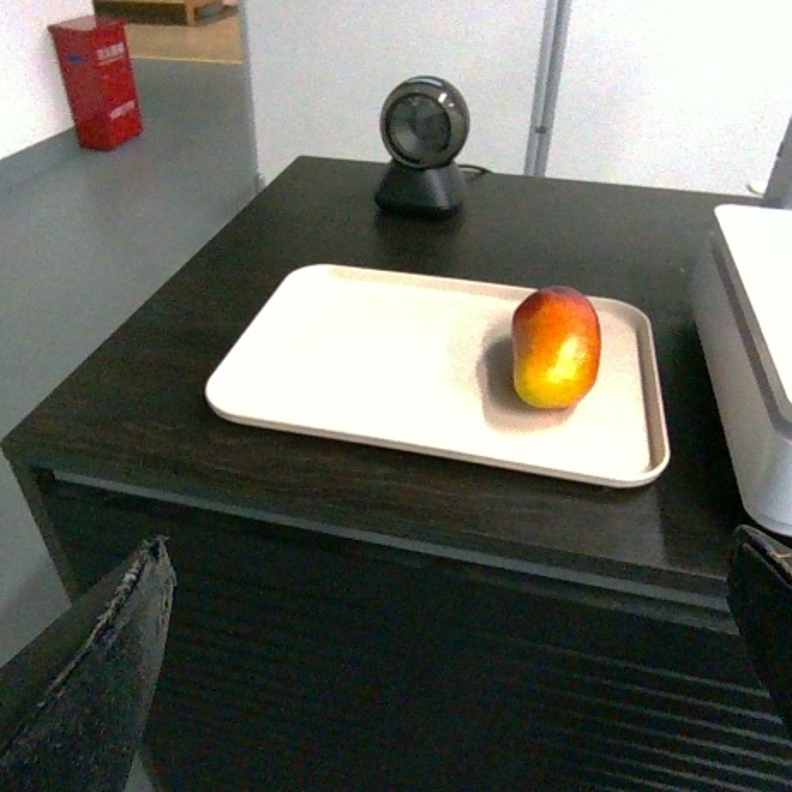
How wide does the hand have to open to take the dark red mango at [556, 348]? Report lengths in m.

I'd say 0.056 metres.

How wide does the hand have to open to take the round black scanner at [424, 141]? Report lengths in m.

I'd say 0.081 metres.

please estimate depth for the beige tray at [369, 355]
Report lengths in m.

Maybe 0.517 metres.

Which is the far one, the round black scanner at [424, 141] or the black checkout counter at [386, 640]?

The round black scanner is farther.

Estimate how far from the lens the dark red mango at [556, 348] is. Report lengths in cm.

I'd estimate 44.3 centimetres.

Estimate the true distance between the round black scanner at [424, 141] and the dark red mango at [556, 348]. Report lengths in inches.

About 14.3 inches.

